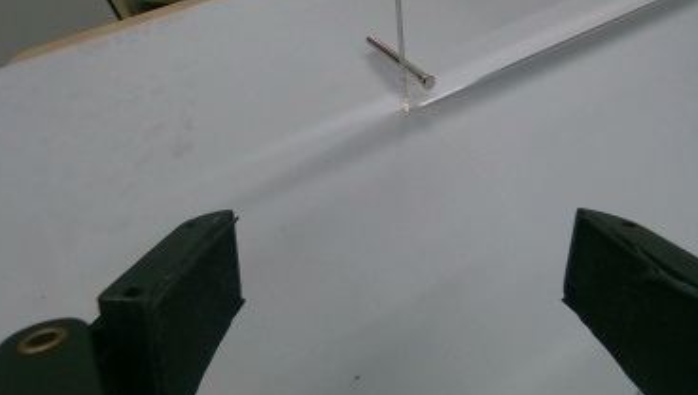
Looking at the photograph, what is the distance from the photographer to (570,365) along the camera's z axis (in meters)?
0.143

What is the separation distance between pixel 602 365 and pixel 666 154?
119mm

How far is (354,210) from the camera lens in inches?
7.84

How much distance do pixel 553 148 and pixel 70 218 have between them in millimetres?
255

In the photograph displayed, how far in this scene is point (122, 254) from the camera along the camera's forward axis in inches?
7.84

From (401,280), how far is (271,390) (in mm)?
66

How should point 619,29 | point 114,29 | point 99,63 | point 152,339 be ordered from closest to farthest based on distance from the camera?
point 152,339 < point 619,29 < point 99,63 < point 114,29

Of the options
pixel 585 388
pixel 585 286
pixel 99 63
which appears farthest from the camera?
pixel 99 63

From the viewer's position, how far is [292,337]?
0.534 ft

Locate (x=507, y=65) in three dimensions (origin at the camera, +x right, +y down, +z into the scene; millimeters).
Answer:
(99, -83, 255)

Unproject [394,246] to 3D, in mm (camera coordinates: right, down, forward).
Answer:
(20, 22, 183)

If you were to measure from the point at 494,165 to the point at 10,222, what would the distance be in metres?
0.258

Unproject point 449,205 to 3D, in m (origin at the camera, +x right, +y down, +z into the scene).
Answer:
(0.048, 0.004, 0.194)

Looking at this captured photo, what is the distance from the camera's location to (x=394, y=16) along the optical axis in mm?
309

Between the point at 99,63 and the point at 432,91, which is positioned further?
the point at 99,63

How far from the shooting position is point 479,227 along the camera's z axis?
184 millimetres

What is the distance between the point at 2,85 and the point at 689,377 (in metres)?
0.420

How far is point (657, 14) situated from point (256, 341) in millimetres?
321

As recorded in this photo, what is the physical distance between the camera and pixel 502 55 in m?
0.262

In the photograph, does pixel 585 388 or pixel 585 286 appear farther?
pixel 585 388

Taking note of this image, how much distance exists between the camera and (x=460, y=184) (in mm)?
201

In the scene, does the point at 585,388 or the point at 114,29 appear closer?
the point at 585,388

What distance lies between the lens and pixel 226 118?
25.6cm
